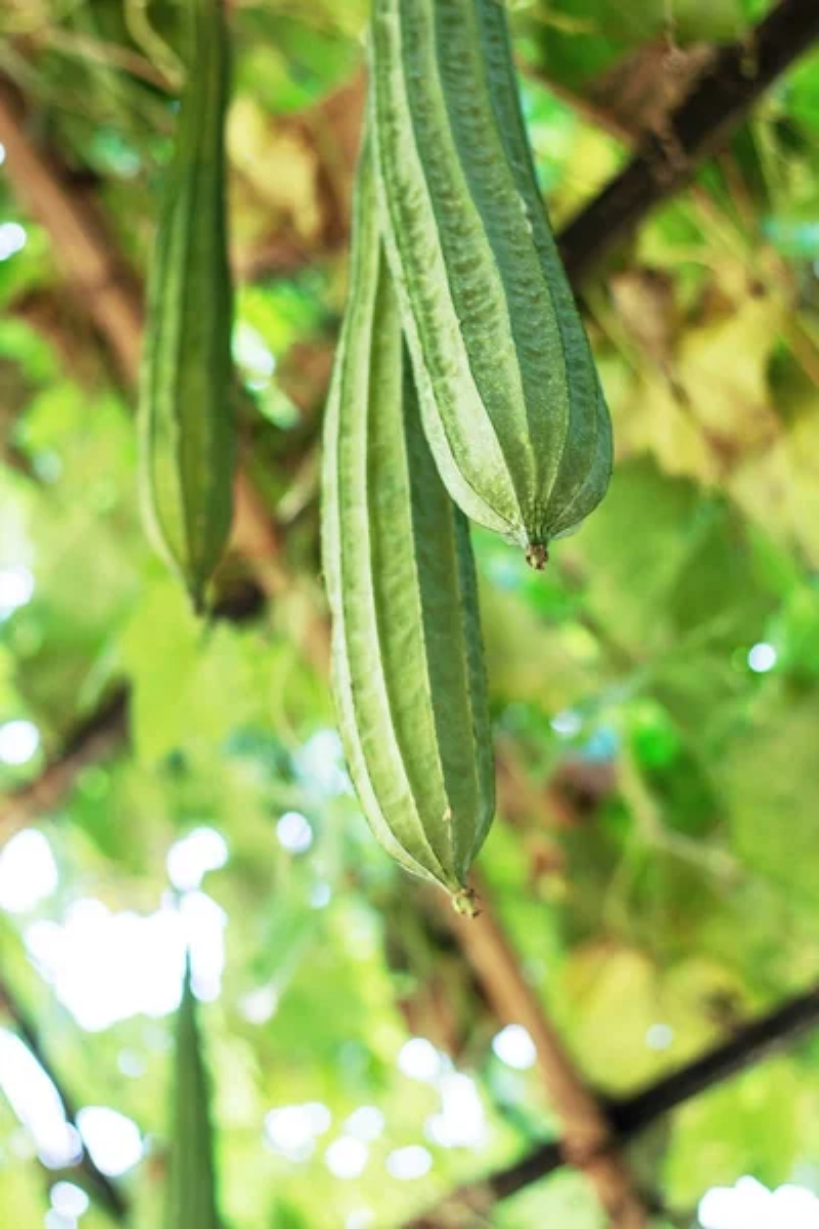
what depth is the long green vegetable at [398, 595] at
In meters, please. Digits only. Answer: 0.77
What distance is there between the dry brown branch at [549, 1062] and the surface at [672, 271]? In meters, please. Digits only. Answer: 0.46
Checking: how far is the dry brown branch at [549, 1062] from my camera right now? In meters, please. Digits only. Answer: 1.29
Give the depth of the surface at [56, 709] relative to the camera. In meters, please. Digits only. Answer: 1.42
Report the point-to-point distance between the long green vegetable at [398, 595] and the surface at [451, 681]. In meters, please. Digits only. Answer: 0.04
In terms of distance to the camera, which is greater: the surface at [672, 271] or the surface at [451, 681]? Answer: surface at [672, 271]
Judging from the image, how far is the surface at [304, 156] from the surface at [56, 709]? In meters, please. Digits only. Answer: 0.39
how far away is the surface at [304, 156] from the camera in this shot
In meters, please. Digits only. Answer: 1.30
